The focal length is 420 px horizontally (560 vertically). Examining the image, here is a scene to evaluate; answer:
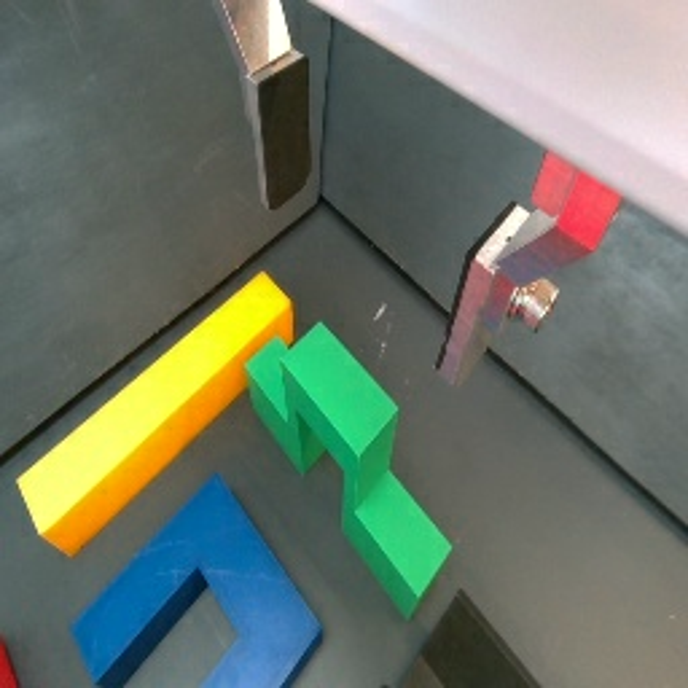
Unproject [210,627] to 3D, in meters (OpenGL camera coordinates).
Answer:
(-0.077, -0.130, -0.258)

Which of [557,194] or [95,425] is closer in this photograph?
[557,194]

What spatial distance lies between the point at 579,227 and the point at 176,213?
33.4 cm

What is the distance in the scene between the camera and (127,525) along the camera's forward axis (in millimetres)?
287

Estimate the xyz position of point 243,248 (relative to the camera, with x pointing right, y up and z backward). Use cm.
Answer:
(-8.6, 6.9, -39.3)

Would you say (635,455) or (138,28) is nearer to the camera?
(635,455)

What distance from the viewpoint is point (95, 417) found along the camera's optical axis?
28.3 centimetres

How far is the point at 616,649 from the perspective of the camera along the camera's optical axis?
10.03 inches

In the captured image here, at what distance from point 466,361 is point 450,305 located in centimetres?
24.2

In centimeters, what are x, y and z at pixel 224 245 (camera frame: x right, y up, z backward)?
(-10.1, 6.9, -38.2)

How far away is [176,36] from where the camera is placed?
1.155 ft

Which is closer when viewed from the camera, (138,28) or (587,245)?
(587,245)

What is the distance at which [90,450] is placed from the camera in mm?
272

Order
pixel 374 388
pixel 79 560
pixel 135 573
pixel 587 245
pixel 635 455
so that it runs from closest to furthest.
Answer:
pixel 587 245 < pixel 374 388 < pixel 135 573 < pixel 79 560 < pixel 635 455

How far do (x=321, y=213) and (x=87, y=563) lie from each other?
0.997ft

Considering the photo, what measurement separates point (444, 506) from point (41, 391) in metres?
0.30

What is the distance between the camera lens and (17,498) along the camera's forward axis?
11.62 inches

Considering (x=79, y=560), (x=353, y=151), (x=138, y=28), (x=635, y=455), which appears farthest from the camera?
(x=353, y=151)

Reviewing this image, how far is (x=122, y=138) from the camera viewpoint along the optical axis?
33.3 cm

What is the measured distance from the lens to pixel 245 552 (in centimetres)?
25.0

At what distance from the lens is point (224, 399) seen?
32.3 cm

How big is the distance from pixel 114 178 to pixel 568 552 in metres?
0.39

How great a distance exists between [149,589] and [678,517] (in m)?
0.34
